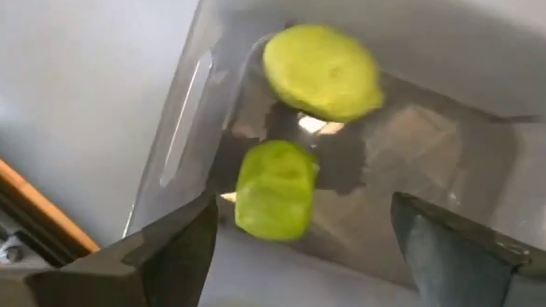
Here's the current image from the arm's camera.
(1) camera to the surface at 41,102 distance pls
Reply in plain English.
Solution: Approximately 7.0 inches.
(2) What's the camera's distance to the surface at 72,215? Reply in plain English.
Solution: About 7.5 inches.
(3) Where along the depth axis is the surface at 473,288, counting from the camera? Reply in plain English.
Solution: Roughly 2.6 inches.
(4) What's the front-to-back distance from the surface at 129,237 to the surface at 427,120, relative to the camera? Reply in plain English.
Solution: It's 4.3 inches deeper.
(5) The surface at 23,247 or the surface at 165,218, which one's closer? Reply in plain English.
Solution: The surface at 165,218 is nearer the lens.
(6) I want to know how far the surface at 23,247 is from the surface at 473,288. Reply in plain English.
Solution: That's roughly 8.8 inches.
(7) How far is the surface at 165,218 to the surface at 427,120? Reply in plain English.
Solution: I get 6.4 inches.
